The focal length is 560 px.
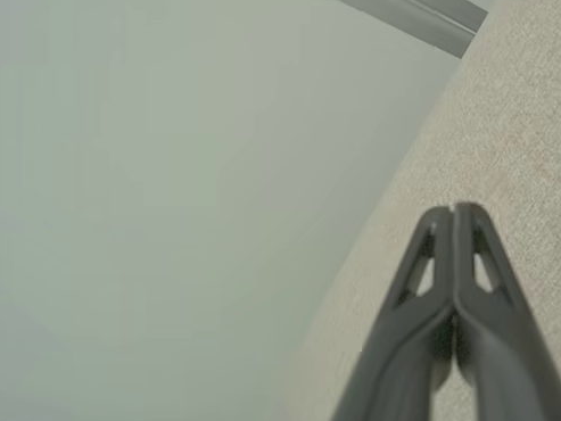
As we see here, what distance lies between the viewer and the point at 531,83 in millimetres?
271

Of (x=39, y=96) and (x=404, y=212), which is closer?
(x=404, y=212)

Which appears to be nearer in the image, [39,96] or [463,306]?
[463,306]

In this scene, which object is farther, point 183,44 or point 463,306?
point 183,44

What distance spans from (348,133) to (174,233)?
31.1 cm

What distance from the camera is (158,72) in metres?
0.773

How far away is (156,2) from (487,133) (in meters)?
0.536

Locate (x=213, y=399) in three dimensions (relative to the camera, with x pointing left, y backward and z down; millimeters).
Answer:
(117, -1145, 357)

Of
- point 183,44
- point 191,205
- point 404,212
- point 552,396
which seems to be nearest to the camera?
point 552,396

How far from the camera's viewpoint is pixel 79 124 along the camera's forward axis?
32.46 inches

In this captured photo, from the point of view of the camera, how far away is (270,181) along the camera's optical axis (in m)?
0.856

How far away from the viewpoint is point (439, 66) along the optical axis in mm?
727

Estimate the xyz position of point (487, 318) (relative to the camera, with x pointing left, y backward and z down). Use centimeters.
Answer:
(-2.8, -7.3, 1.5)

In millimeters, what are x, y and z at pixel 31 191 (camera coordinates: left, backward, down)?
(334, -889, -28)

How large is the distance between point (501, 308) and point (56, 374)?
1138 mm

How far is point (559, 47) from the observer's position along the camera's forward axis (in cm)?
25.4

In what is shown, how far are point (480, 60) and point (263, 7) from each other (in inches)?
16.36

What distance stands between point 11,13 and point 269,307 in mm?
561

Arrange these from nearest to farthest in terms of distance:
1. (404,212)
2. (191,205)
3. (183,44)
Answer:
(404,212), (183,44), (191,205)

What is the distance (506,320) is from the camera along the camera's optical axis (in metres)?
0.072

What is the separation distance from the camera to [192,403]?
115.0 cm

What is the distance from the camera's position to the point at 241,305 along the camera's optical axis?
3.289 feet

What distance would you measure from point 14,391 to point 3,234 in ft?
1.138
